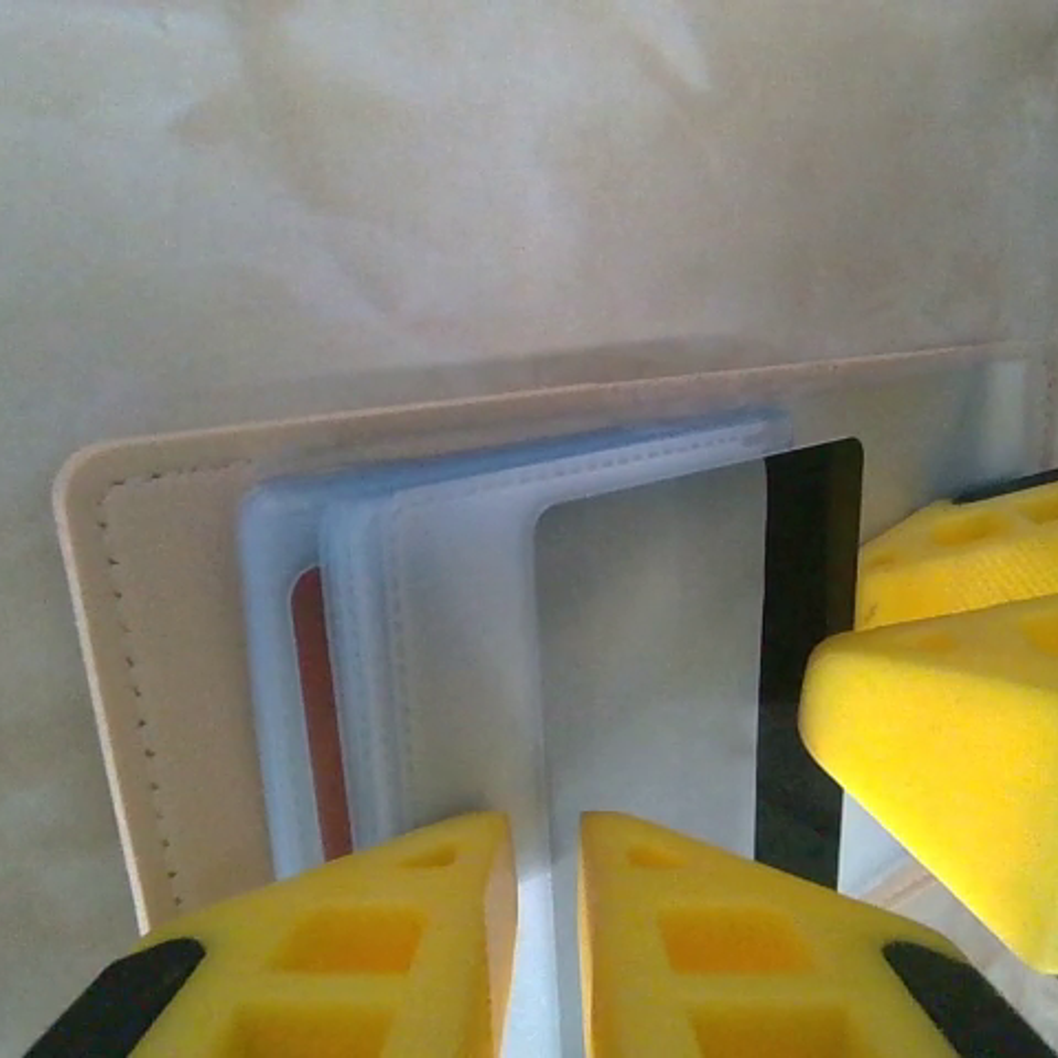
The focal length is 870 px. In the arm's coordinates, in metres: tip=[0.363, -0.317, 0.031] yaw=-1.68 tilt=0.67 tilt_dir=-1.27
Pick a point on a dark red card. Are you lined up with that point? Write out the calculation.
Dark red card: pixel (307, 706)
Spot straight below the gripper: (523, 840)
Error right in the image ≈ -0.022 m
Error up in the image ≈ 0.019 m
Image right, in the arm's axes = (cos(yaw), sin(yaw)) = (cos(-1.68), sin(-1.68)) = (-0.109, -0.994)
Image up, in the arm's axes = (-sin(yaw), cos(yaw)) = (0.994, -0.109)
Move = error right · image right + error up · image up = -0.022 · (-0.109, -0.994) + 0.019 · (0.994, -0.109) = (0.021, 0.020) m
Target = tip + move = (0.363, -0.317) + (0.021, 0.020) = (0.384, -0.297) m
Length of the move = √(0.021² + 0.020²) = 0.029 m
Lined up (within 0.02 m)? 0.029 ≥ 0.02, so no
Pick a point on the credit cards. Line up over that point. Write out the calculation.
Credit cards: pixel (646, 662)
Spot straight below the gripper: (523, 840)
Error right in the image ≈ 0.024 m
Error up in the image ≈ 0.014 m
Image right, in the arm's axes = (cos(yaw), sin(yaw)) = (cos(-1.68), sin(-1.68)) = (-0.109, -0.994)
Image up, in the arm's axes = (-sin(yaw), cos(yaw)) = (0.994, -0.109)
Move = error right · image right + error up · image up = 0.024 · (-0.109, -0.994) + 0.014 · (0.994, -0.109) = (0.011, -0.025) m
Target = tip + move = (0.363, -0.317) + (0.011, -0.025) = (0.374, -0.342) m
Length of the move = √(0.011² + (-0.025)²) = 0.027 m
Lined up before the move (within 0.02 m)? 0.027 ≥ 0.02, so no
